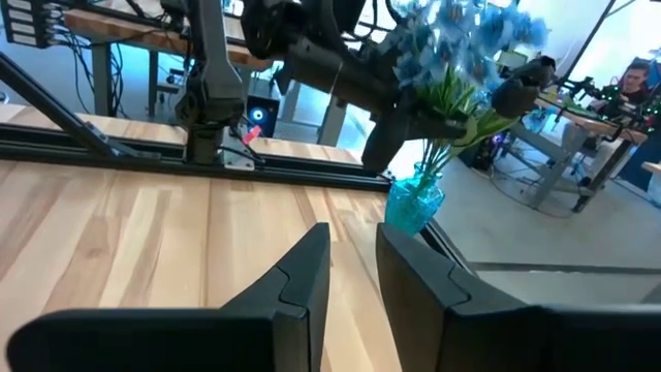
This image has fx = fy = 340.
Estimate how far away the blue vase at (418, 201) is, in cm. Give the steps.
Real span ≈ 7.7 cm
Opposite edges: (392, 186), (436, 211)
Span in the image = √((436 − 392)² + (211 − 186)²) = 51 px
Depth = focal length × real span ÷ span in the image = 340 × 7.7 ÷ 51 = 51.3 cm
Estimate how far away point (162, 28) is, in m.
1.409
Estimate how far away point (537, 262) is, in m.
2.210
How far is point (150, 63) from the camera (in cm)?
224.6
